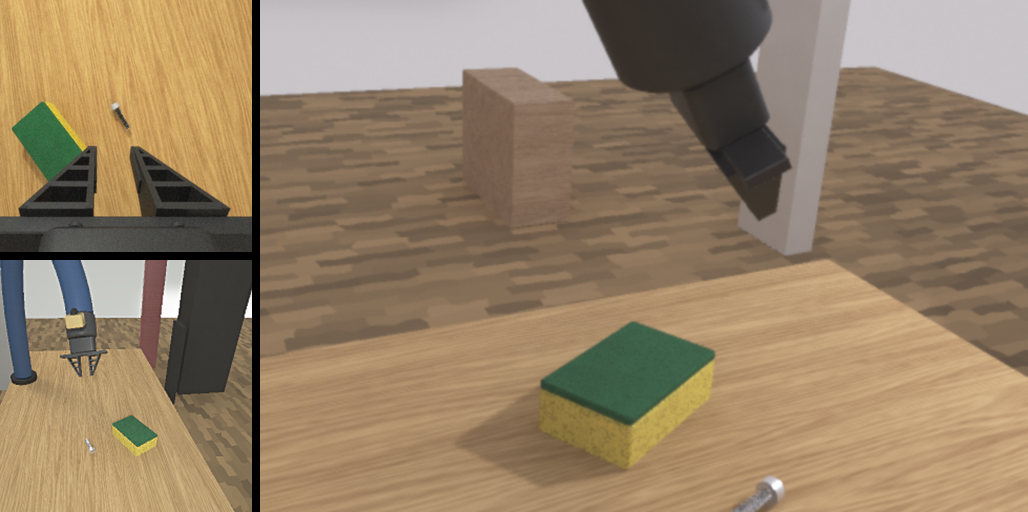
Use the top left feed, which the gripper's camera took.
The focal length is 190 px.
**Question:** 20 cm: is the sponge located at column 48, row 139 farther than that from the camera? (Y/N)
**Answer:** Y

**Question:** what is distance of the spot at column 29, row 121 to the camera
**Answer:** Estimated at 27.2 cm.

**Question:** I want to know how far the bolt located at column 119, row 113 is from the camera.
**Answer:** Estimated at 29.7 cm.

